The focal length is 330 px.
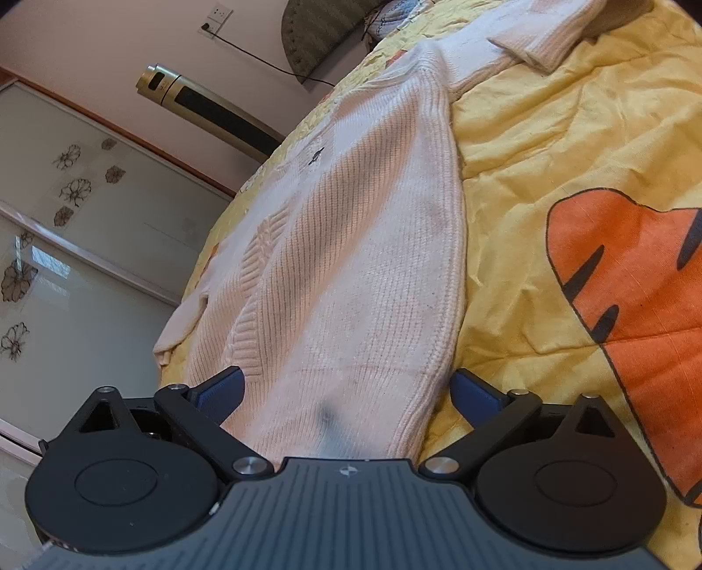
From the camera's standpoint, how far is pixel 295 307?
9.37 inches

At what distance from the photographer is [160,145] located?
1342 millimetres

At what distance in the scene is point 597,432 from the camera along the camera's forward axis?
6.3cm

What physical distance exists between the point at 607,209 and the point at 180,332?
635 mm

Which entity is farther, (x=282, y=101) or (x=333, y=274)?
(x=282, y=101)

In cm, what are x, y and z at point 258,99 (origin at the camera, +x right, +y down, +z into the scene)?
(-39.1, -85.8, 121.4)

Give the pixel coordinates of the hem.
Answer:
(351,394)

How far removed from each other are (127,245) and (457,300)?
1.277 m

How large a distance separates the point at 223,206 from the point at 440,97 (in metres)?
1.524

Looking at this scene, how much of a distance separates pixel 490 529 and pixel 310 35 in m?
1.446

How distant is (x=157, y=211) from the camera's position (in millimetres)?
1211

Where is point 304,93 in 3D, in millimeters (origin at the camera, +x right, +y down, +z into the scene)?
(-184, -865, 1204)

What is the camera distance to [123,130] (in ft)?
3.985

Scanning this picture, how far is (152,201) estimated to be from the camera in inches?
47.73

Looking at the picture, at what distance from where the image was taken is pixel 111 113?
113.5 centimetres

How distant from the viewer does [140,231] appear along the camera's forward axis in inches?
43.61

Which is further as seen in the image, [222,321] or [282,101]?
[282,101]

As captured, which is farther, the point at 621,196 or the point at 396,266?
the point at 396,266
